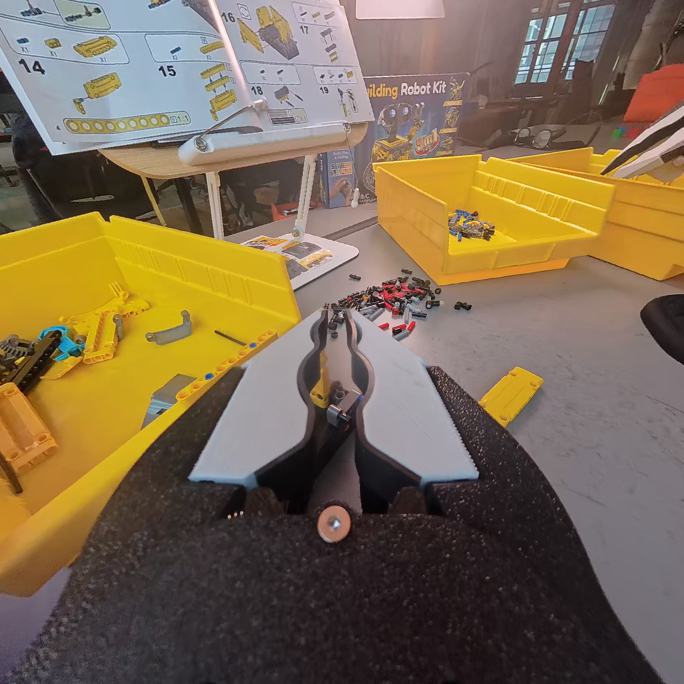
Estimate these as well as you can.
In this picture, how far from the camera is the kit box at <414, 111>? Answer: 59.5 centimetres from the camera.
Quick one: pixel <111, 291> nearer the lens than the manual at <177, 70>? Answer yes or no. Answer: no
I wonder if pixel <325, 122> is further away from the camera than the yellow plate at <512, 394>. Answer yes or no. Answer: yes
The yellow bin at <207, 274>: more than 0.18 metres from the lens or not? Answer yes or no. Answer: yes
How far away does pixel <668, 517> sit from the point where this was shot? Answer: Maybe 16.4 centimetres.
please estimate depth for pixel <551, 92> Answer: Depth: 193.3 centimetres.
